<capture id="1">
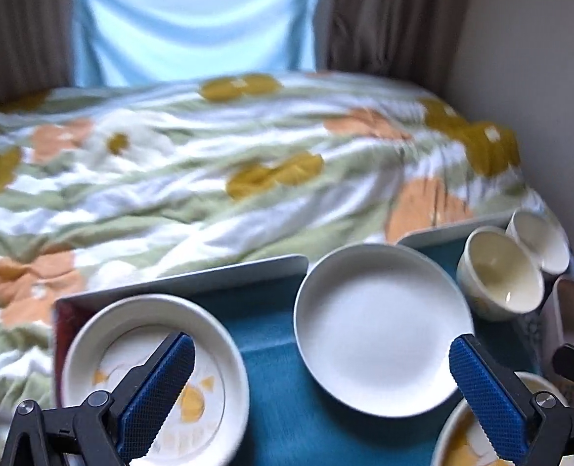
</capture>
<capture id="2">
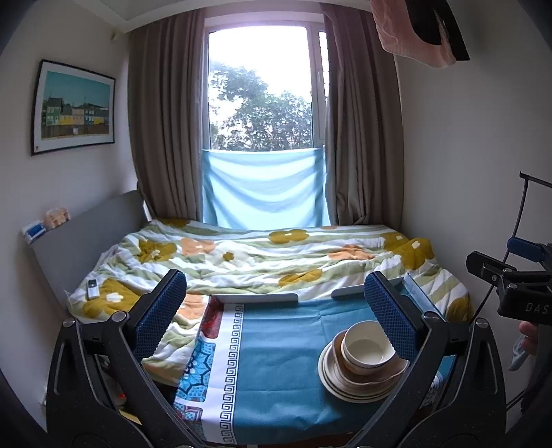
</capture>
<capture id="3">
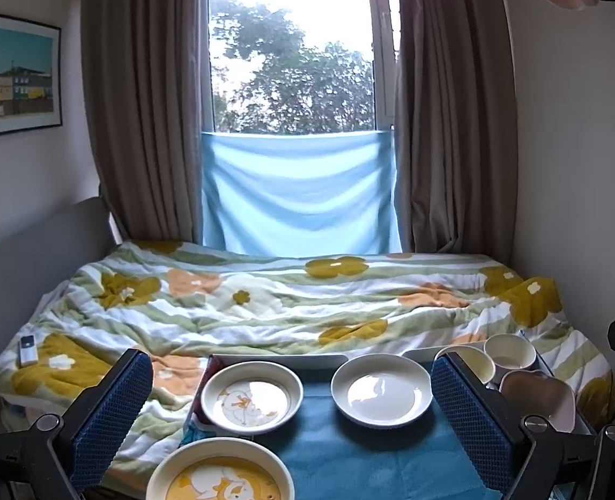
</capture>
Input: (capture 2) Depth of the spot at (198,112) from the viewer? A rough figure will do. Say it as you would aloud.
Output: One hundred forty-one centimetres
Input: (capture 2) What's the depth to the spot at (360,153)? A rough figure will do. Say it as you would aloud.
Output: One hundred forty-six centimetres
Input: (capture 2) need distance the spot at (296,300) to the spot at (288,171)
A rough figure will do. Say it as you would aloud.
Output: One hundred twenty-five centimetres
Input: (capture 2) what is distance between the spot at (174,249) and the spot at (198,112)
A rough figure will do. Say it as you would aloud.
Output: One hundred one centimetres
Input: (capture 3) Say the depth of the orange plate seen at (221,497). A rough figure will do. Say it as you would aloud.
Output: Thirty-five centimetres
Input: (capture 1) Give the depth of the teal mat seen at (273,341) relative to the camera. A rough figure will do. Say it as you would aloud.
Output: Twenty-seven centimetres
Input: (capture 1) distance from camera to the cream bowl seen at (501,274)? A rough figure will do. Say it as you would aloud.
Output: Thirty-one centimetres
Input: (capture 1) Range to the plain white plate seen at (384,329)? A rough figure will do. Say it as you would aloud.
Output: Twenty-eight centimetres
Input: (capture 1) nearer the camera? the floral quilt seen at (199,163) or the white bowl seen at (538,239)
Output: The white bowl
